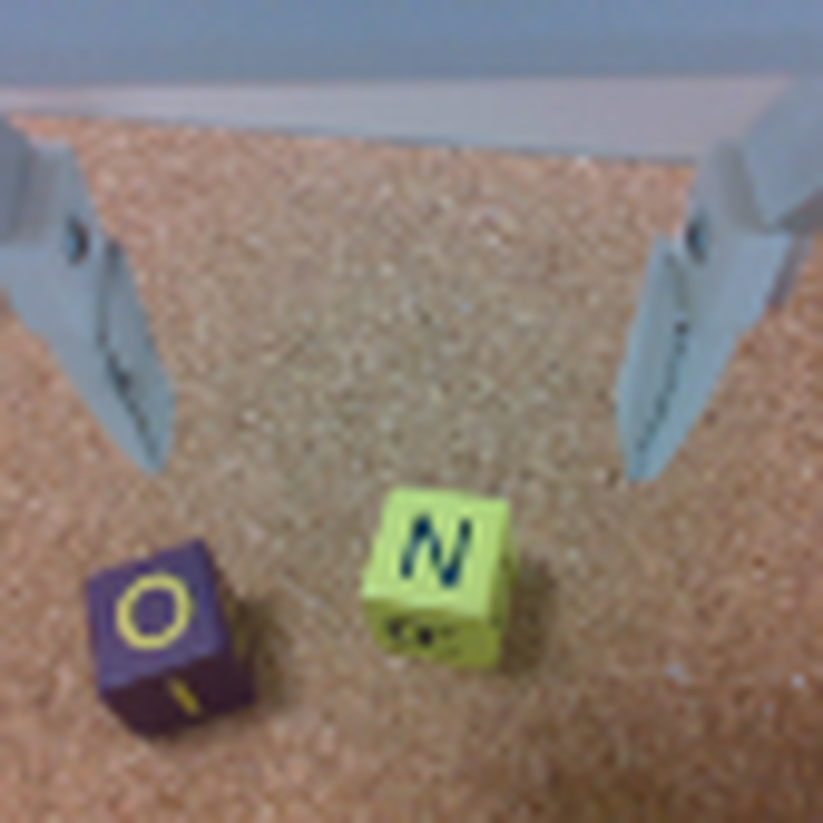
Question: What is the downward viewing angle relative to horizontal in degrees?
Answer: 53

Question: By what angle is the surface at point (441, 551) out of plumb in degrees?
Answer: 88

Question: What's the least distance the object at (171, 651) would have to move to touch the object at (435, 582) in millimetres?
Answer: 35

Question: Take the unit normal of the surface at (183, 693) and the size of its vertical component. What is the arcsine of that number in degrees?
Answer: 2

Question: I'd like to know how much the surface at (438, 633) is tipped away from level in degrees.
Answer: 88

